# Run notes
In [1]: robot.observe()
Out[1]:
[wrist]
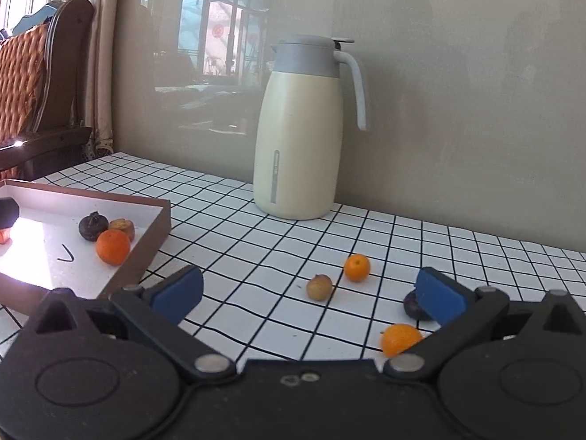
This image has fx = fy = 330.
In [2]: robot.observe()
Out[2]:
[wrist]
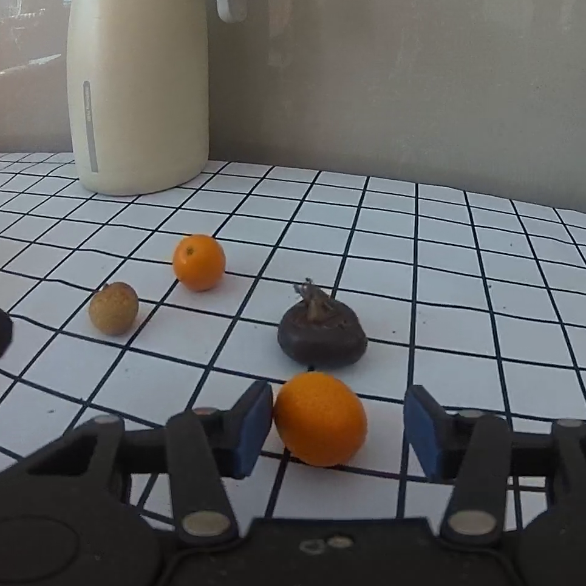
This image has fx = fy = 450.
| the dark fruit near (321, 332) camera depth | 0.206 meters |
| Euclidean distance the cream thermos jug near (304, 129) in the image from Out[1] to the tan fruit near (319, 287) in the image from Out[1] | 0.229 meters |
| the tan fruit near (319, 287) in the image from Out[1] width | 0.028 meters |
